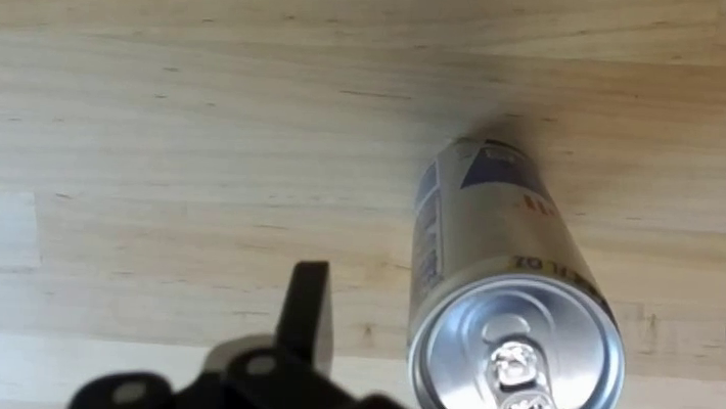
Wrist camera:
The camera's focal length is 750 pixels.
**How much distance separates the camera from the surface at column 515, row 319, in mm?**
About 176 millimeters.

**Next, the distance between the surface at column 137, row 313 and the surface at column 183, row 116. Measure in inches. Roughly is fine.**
About 4 inches.

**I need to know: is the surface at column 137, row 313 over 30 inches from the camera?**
No.

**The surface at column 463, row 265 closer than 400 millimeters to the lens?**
Yes.

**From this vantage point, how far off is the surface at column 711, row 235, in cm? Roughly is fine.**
About 30 centimeters.

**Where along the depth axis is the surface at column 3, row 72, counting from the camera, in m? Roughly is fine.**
About 0.31 meters.

